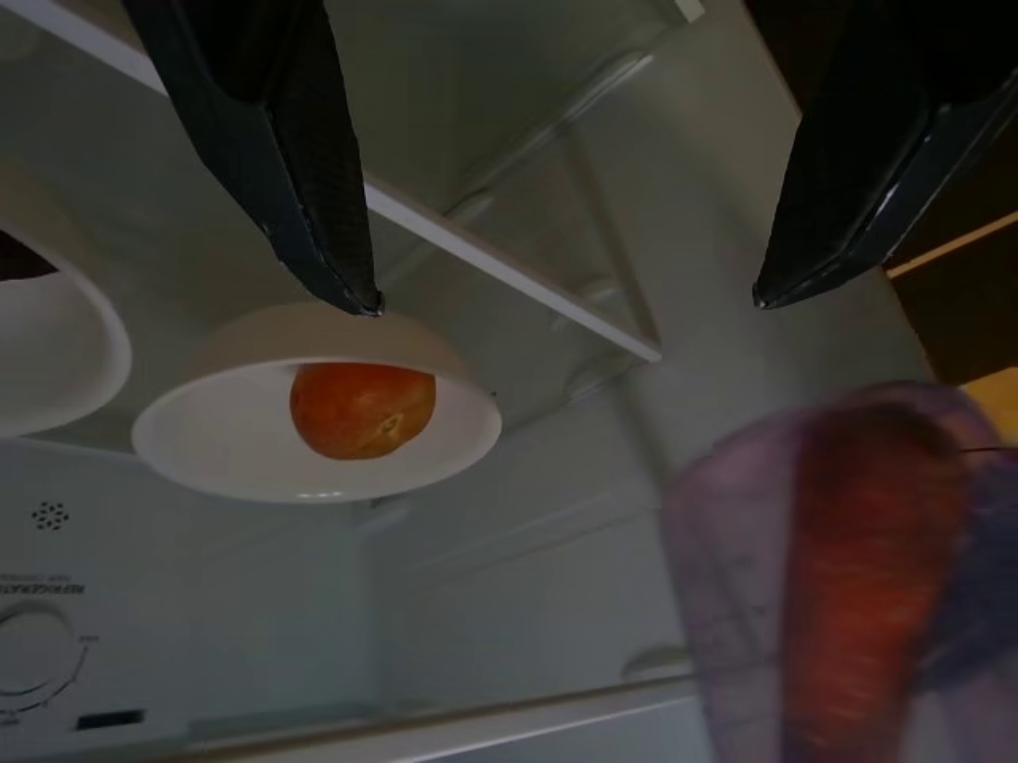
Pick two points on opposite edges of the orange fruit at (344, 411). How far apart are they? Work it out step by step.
Actual size ≈ 6.3 cm
Edges: (290, 411), (433, 411)
Size in the image = 433 - 290 = 143 px
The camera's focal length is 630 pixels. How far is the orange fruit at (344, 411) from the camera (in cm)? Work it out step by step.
Distance = focal length · actual size / size in the image = 630 · 6.3 / 143 = 27.8 cm
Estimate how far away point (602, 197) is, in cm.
44.2
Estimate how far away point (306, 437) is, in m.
0.282
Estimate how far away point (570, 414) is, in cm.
41.8
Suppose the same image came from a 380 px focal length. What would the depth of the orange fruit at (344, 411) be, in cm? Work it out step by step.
Distance = focal length · actual size / size in the image = 380 · 6.3 / 143 = 16.7 cm
